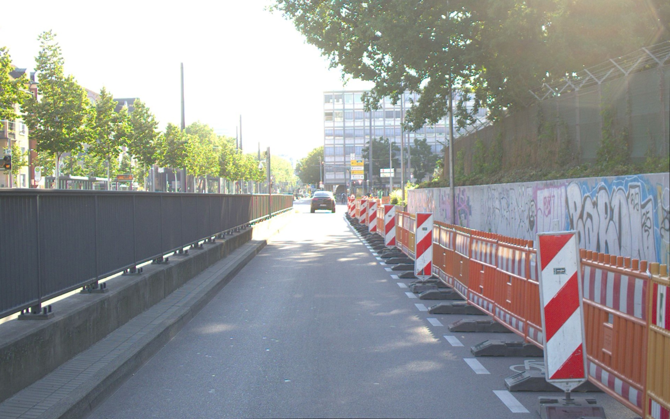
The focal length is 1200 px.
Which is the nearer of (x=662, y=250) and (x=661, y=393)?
(x=661, y=393)

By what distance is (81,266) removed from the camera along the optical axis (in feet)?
35.5

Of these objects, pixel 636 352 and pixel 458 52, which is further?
pixel 458 52

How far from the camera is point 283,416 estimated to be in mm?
8567

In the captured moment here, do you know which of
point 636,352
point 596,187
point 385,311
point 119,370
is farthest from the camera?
point 596,187

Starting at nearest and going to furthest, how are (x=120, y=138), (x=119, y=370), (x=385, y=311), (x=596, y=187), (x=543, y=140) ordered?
1. (x=119, y=370)
2. (x=385, y=311)
3. (x=596, y=187)
4. (x=543, y=140)
5. (x=120, y=138)

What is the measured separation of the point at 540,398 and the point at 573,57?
26.6 m

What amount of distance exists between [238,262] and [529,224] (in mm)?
7449

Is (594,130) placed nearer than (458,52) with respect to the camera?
Yes

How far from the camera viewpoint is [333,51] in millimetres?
49925

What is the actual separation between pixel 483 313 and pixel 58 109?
2676 cm

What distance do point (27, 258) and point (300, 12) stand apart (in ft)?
129

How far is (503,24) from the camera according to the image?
3675 centimetres

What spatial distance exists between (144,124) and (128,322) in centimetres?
4911

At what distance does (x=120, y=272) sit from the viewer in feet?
42.0

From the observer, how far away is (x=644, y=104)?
23.8 metres

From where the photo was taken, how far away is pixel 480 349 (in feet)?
40.5

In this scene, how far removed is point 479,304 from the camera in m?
15.9

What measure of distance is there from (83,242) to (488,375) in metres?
3.86

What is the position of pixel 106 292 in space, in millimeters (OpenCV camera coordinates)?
(-2248, 864, 11907)

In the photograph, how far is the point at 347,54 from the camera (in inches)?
1932

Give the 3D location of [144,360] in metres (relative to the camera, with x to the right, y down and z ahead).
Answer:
(-1.64, 1.34, 10.40)

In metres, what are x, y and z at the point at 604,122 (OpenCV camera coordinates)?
(6.21, -1.89, 27.31)
